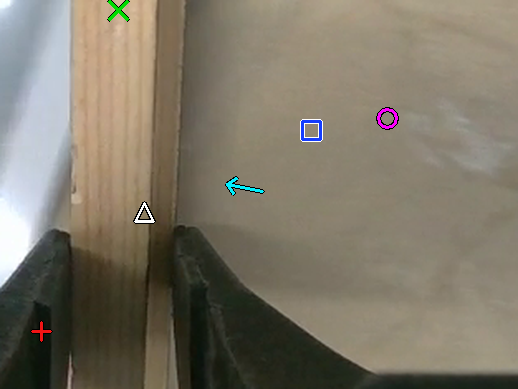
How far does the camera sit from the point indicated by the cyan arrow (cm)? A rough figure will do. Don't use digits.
Sixteen centimetres

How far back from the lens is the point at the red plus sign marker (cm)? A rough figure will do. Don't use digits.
Nine centimetres

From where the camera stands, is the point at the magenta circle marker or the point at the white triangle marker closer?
The point at the white triangle marker

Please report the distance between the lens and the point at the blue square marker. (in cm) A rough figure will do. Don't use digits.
Fifteen centimetres

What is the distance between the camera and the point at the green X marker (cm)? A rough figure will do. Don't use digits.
Twelve centimetres

